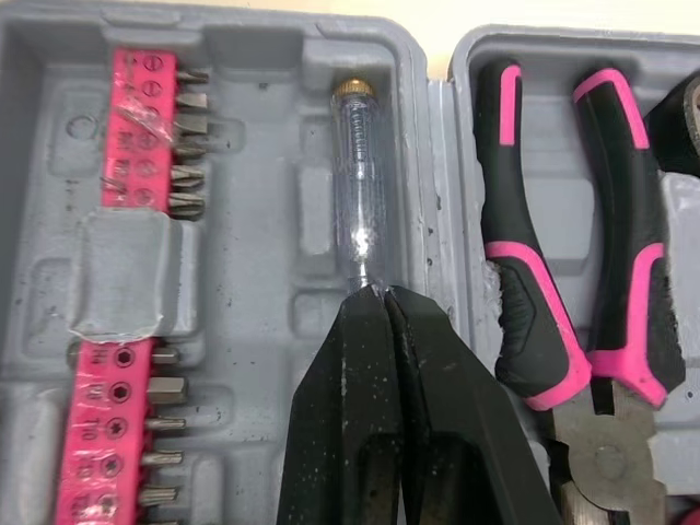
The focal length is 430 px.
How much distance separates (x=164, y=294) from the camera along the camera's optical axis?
101 mm

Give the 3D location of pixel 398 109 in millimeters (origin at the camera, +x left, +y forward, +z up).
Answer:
(-13, 114, 42)

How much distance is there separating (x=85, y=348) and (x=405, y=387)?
7.5 cm

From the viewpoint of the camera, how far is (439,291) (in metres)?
0.104

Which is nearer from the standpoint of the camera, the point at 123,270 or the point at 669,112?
the point at 123,270

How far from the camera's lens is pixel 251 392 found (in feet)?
0.347

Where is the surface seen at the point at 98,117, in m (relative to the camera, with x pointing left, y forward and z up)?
(0.071, 0.120, 0.042)

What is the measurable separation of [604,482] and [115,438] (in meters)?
0.114

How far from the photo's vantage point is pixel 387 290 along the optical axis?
10.3 centimetres

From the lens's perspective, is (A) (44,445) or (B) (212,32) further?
(B) (212,32)

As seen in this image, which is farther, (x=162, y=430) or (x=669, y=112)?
(x=669, y=112)

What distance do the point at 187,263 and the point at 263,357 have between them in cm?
3.0

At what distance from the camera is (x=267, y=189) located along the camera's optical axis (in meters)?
0.118

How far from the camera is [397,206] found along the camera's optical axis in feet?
0.362

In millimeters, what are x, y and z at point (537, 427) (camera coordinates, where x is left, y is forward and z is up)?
(-47, 107, -41)

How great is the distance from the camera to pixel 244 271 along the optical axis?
0.368 ft

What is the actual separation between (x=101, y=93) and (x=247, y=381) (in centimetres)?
9.2

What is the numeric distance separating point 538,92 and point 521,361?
0.085 m

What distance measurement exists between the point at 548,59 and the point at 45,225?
151 millimetres

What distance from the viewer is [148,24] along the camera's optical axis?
11.1 centimetres

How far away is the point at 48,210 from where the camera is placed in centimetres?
11.4
